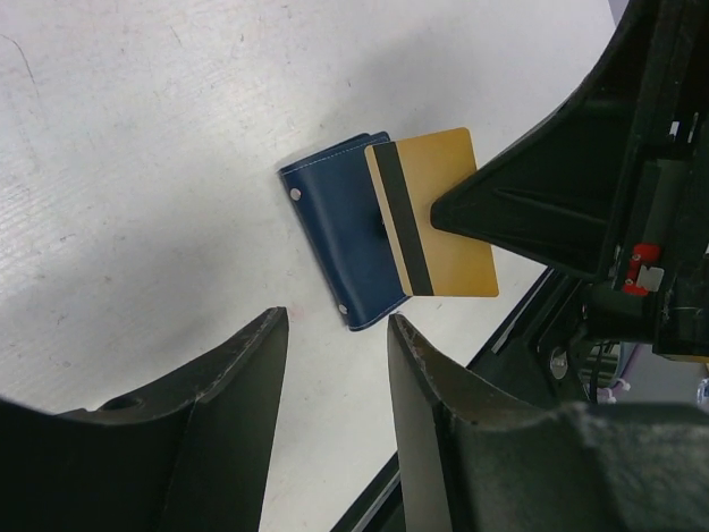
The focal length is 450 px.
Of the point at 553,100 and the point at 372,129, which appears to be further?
the point at 553,100

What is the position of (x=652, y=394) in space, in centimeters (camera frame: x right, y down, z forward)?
(36.4, 15.6, 54.0)

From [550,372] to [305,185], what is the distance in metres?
0.286

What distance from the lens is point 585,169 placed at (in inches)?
6.39

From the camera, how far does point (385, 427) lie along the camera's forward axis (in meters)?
0.294

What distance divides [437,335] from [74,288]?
0.753 feet

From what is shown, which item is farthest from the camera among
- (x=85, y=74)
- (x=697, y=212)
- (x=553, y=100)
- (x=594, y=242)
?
(x=553, y=100)

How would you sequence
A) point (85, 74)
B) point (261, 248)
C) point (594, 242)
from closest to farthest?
point (594, 242)
point (85, 74)
point (261, 248)

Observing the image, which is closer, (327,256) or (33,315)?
(33,315)

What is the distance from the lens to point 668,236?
5.59 inches

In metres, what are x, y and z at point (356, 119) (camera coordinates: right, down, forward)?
(0.001, -0.094, 0.287)

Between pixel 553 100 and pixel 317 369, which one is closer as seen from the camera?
pixel 317 369

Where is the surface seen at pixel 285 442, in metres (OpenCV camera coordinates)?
(-0.039, 0.100, 0.251)

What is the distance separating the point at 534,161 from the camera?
172 mm

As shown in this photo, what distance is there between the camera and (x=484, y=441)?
0.043 m

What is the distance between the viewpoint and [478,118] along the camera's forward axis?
0.359 meters

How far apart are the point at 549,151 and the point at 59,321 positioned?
21.2cm

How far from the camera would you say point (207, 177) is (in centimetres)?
22.9

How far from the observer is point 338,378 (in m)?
0.273

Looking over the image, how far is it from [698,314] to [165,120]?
38.8 centimetres

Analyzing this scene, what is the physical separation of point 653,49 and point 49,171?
8.86 inches

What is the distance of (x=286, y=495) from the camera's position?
250 mm

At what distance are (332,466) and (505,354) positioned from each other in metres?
0.183
